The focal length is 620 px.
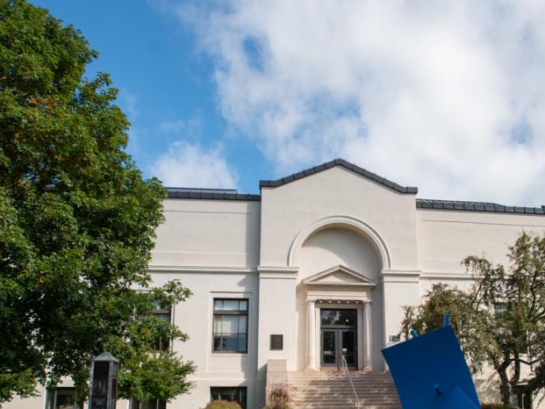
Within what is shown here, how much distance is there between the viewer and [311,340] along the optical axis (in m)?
29.0

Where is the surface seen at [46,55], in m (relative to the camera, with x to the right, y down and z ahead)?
(-5.77, -3.80, 17.10)

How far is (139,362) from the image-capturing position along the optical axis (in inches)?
699

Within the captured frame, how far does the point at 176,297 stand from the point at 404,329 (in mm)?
11272

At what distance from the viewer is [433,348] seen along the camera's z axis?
10.7 meters

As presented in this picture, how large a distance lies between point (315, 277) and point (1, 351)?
17.3 metres

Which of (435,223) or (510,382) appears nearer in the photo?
(510,382)

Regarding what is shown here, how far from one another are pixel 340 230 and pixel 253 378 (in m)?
8.38

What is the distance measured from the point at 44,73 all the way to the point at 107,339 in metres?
6.73

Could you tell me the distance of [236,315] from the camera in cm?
2911

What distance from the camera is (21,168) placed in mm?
15918

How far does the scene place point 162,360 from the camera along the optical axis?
902 inches

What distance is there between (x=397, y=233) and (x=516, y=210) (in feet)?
22.6

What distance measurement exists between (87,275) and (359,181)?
17306 millimetres

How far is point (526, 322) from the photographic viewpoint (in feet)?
71.3

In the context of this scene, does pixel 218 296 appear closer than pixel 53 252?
No

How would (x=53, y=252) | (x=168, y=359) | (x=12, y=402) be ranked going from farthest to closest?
(x=12, y=402)
(x=168, y=359)
(x=53, y=252)

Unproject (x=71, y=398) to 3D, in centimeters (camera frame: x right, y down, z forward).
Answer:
(-826, 812, 2637)

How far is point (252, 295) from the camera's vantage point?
2914 centimetres

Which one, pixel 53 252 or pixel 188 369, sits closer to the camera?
pixel 53 252

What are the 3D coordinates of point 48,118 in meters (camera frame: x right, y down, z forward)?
(-5.09, -1.93, 15.14)

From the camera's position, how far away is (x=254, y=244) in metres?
29.8

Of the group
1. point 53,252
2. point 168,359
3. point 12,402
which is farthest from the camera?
point 12,402
